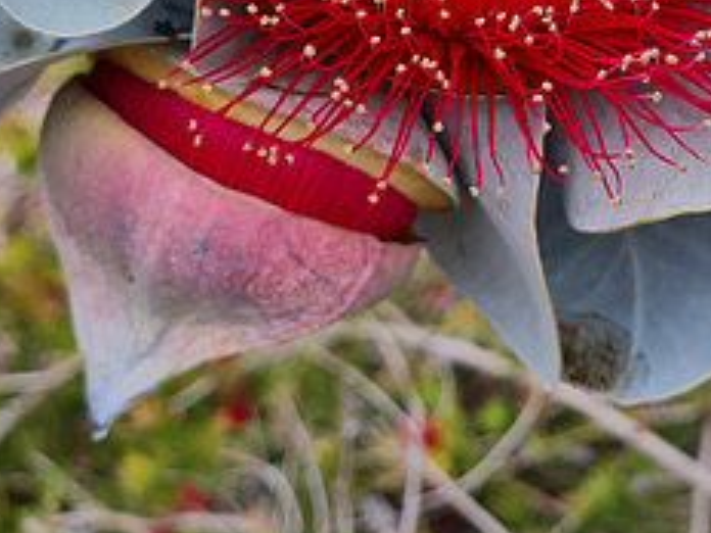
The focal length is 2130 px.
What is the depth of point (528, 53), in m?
0.328
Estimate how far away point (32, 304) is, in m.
0.802
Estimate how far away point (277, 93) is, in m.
0.306
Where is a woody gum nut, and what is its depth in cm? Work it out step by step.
Location: (185, 258)
Edges: (44, 203), (369, 304)
Apparent size = √((369 − 44)² + (304 − 203)²) = 340 px
Actual size ≈ 4.9 cm
Distance = focal length × actual size ÷ apparent size = 2130 × 4.9 ÷ 340 = 30.7 cm
